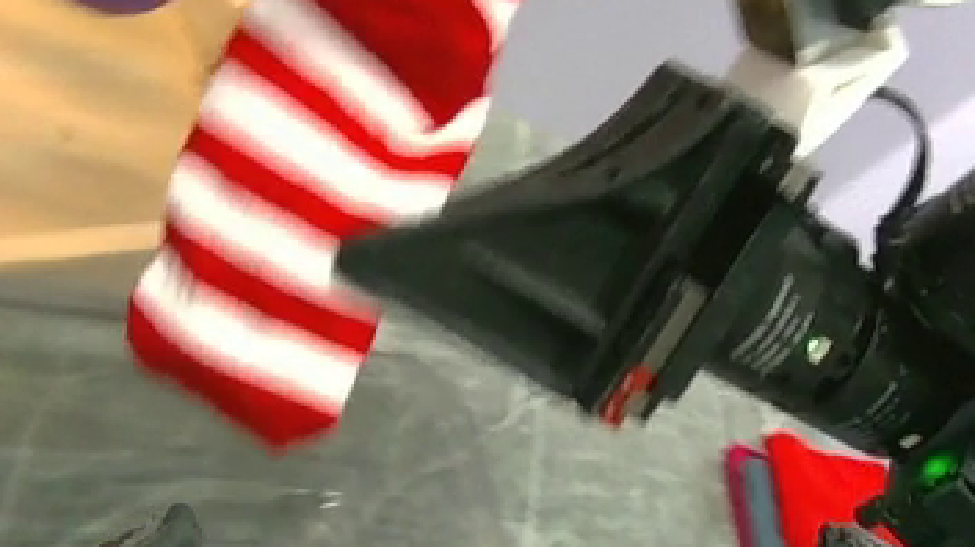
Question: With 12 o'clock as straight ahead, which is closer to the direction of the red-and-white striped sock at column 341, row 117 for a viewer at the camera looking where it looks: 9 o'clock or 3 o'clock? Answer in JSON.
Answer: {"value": "9 o'clock"}

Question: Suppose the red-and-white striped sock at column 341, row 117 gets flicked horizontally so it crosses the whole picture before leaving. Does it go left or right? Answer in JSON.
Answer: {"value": "right"}

